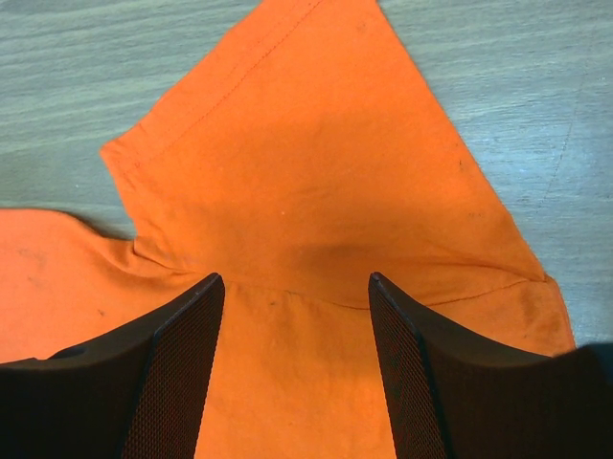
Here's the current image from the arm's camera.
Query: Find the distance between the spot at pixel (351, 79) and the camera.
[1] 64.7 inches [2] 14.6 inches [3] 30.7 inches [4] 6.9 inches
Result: 4
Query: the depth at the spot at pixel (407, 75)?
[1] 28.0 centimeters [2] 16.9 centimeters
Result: 2
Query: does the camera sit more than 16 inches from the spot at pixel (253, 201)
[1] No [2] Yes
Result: 1
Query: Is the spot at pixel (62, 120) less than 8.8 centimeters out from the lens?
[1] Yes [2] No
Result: 2
